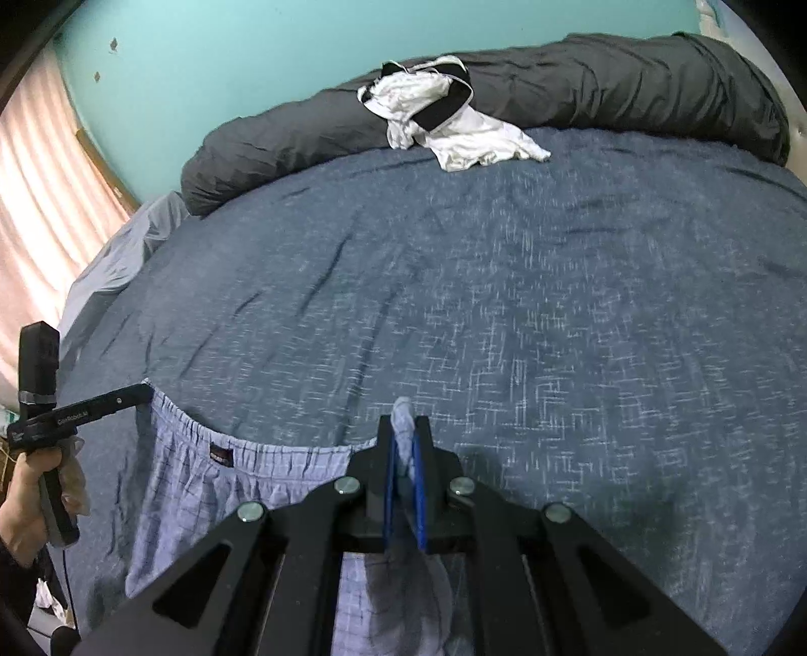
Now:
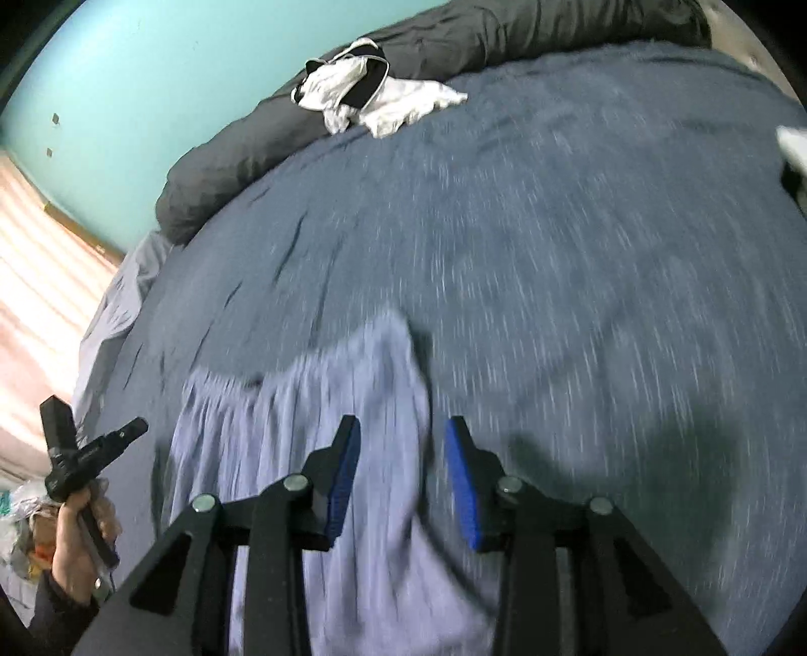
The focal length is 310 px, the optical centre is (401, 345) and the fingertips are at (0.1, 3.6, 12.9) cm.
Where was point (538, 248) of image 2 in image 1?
[627, 379]
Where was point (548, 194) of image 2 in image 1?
[642, 312]
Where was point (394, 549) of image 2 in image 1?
out of view
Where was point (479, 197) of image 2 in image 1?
[568, 292]
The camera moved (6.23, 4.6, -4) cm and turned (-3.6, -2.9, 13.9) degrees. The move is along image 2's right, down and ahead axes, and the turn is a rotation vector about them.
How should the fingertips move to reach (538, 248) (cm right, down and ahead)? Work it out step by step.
In image 1: (627, 379)
Lens distortion: too large to triangulate
Estimated depth ~ 19.8 cm
Right of the camera ~ 9.8 cm
Down from the camera ~ -6.9 cm
Offset = (right, down, depth) - fingertips = (9.8, -6.9, 19.8) - (0.1, 3.6, 12.9) = (9.7, -10.5, 6.9) cm
Between the fingers? no
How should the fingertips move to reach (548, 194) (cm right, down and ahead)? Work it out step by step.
In image 1: (642, 312)
Lens distortion: too large to triangulate
Estimated depth ~ 21.6 cm
Right of the camera ~ 12.3 cm
Down from the camera ~ -12.6 cm
Offset = (right, down, depth) - fingertips = (12.3, -12.6, 21.6) - (0.1, 3.6, 12.9) = (12.2, -16.2, 8.7) cm
Between the fingers? no
